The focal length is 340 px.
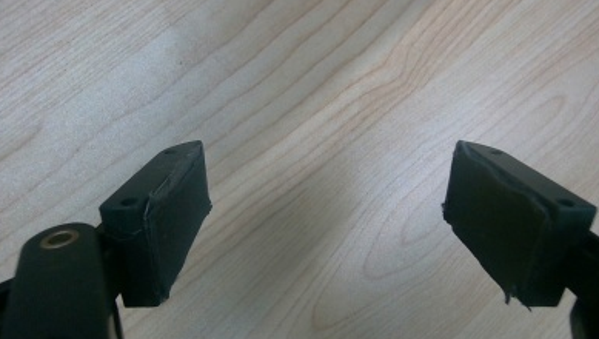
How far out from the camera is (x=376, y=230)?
0.462 feet

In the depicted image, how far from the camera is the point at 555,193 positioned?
7.0 cm

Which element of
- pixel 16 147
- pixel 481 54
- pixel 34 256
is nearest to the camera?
pixel 34 256

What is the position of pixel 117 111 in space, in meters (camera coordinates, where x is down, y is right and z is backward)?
(-0.023, -0.071, -0.132)

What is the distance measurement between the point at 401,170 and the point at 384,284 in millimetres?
49

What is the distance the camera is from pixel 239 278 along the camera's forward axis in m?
0.133

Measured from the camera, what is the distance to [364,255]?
140 millimetres

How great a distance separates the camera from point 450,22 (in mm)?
151

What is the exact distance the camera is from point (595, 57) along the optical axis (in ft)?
0.521

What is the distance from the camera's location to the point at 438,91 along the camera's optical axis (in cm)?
14.8

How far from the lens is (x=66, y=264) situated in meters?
0.062

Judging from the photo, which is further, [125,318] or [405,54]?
[405,54]

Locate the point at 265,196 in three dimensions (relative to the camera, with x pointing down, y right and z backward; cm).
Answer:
(1.1, -1.4, -13.6)

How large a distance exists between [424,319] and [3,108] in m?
0.187

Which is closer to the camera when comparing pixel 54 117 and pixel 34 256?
pixel 34 256

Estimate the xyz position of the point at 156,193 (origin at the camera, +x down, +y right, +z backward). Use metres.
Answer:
(0.005, -0.032, -0.075)

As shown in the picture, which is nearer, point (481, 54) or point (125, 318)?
point (125, 318)

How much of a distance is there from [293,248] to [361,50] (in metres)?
0.090

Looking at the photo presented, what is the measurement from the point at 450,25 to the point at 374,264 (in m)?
0.113

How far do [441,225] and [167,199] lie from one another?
115mm

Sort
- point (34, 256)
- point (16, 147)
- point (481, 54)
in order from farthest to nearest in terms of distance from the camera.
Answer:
point (481, 54), point (16, 147), point (34, 256)

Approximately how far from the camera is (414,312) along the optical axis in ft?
0.461

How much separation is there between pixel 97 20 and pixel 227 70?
0.054m
